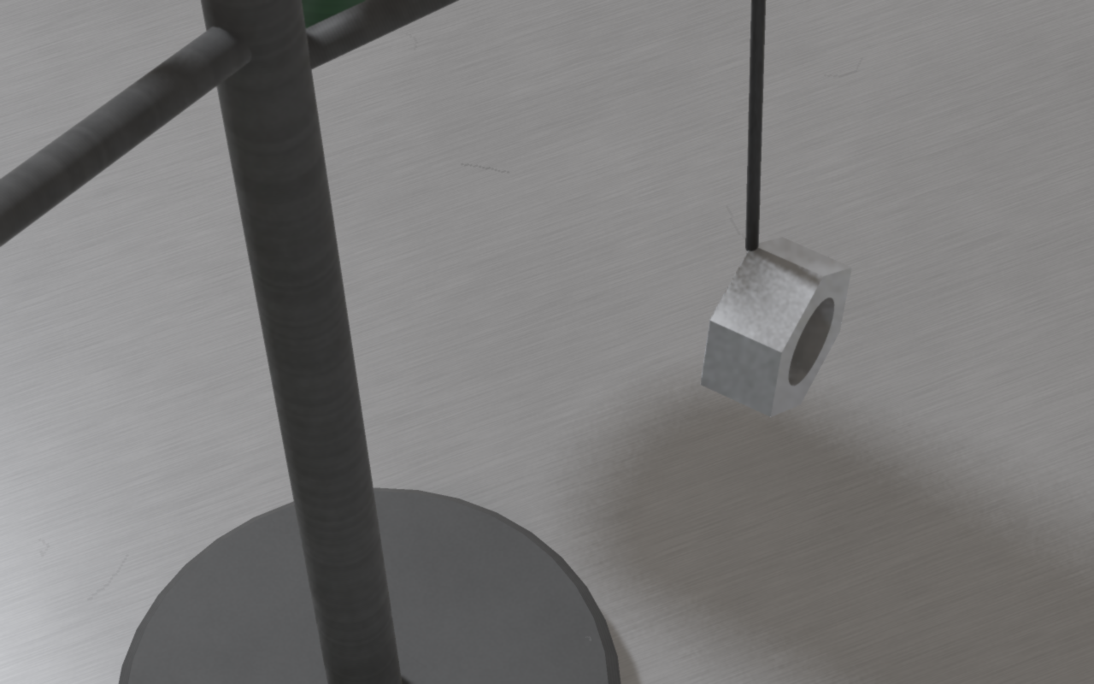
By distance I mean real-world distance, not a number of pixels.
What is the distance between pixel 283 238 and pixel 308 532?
0.10m

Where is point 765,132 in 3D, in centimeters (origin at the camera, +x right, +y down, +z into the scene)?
(5.8, -5.6, 82.3)

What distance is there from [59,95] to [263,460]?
0.451 feet

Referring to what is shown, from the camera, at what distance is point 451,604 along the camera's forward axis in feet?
2.37

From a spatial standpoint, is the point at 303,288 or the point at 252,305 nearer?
the point at 303,288

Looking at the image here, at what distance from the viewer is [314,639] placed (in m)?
0.72

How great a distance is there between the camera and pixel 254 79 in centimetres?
52.5

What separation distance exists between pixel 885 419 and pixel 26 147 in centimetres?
24.4

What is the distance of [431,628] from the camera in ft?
2.35

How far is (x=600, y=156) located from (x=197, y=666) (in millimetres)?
189

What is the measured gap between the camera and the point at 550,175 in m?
0.82

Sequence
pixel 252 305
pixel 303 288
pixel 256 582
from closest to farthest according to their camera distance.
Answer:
pixel 303 288, pixel 256 582, pixel 252 305

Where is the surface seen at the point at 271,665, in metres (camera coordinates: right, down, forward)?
(-0.064, 0.075, 0.714)

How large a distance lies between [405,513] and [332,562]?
0.09 metres

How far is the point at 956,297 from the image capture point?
787mm

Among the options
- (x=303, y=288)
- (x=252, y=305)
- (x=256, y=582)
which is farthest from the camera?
(x=252, y=305)

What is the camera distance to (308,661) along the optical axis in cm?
71.4

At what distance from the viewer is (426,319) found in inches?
31.08

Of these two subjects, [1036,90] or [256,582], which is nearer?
[256,582]

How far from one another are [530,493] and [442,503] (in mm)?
27

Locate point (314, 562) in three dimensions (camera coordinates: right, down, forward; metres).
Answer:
(-0.049, 0.047, 0.651)

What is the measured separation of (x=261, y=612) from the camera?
0.72 m
